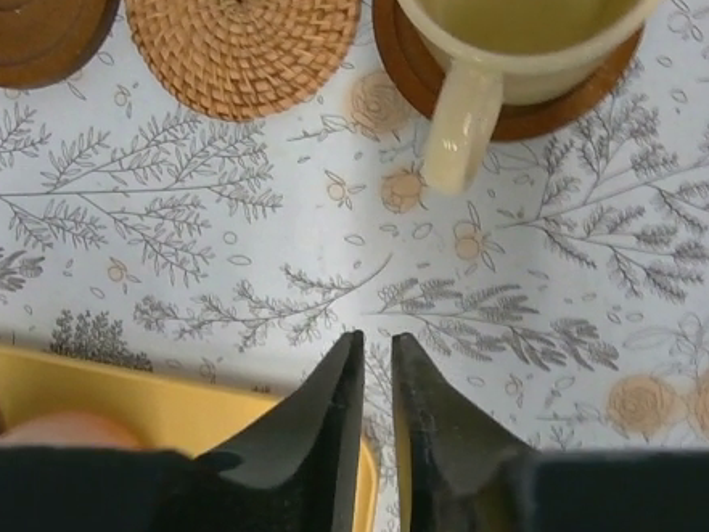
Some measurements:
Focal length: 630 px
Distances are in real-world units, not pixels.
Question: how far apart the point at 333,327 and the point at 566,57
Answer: 0.170 meters

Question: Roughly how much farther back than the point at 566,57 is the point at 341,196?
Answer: 0.125 meters

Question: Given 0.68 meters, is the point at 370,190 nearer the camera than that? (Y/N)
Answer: Y

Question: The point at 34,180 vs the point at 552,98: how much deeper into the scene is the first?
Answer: 0.062 meters

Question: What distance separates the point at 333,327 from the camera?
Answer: 0.295 meters

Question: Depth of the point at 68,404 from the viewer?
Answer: 0.319 meters

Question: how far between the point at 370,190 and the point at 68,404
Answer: 0.186 meters

